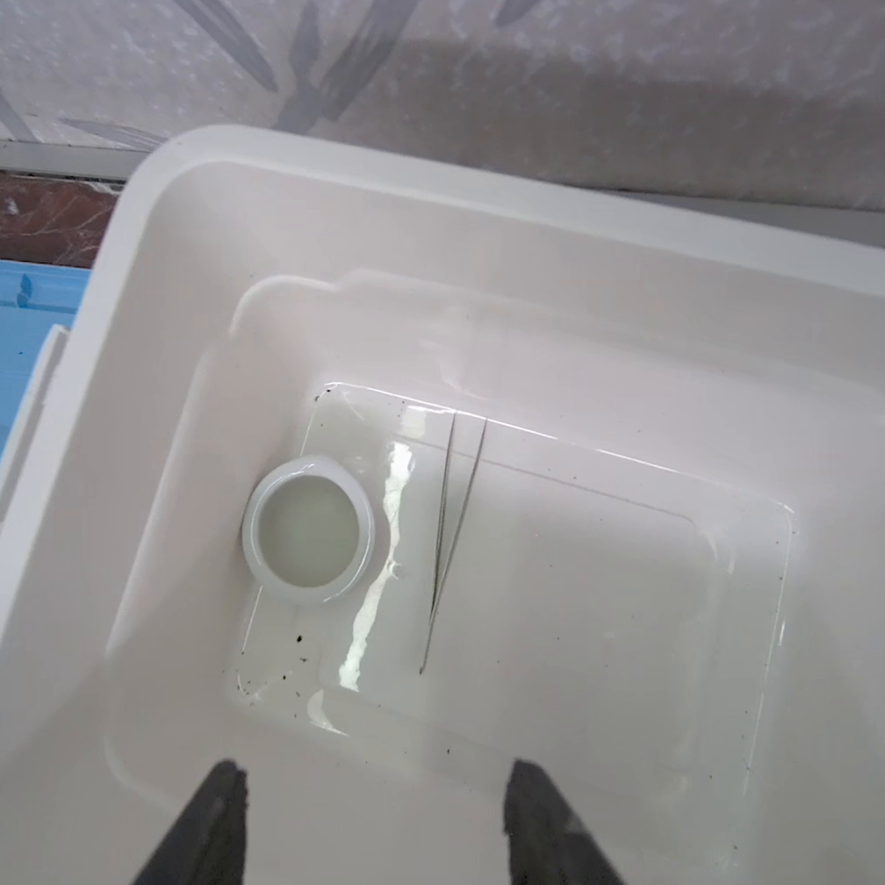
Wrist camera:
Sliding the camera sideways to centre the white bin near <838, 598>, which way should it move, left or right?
Right.
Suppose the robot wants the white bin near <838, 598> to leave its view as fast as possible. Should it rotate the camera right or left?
Left.
